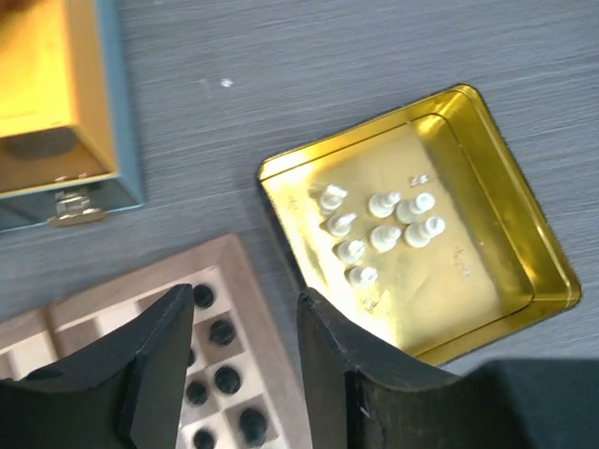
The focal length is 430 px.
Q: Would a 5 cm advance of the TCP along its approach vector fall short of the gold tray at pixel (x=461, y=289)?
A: yes
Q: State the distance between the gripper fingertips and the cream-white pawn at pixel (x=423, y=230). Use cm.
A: 19.9
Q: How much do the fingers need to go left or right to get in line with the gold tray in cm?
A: 16.5 right
